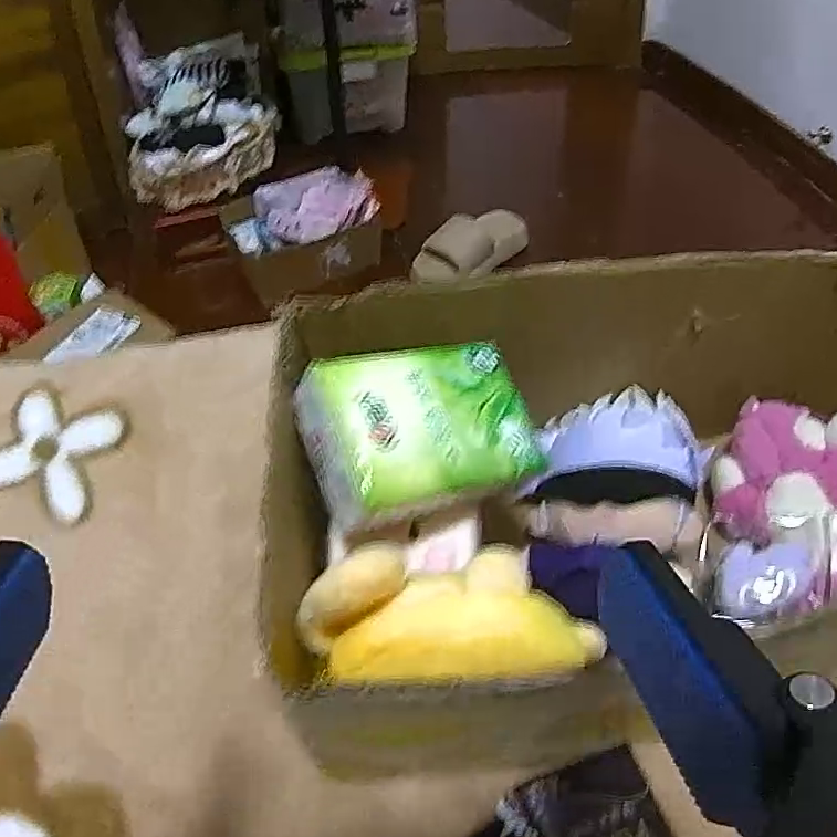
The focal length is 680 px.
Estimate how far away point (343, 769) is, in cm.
19.5
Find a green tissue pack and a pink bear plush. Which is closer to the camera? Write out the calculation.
Green tissue pack: at (405, 433), depth ≈ 20.8 cm
Pink bear plush: at (792, 473), depth ≈ 23.0 cm
Compare the depths: 20.8 < 23.0
Closer: green tissue pack
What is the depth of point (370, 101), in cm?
144.7
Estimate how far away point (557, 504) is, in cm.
25.3
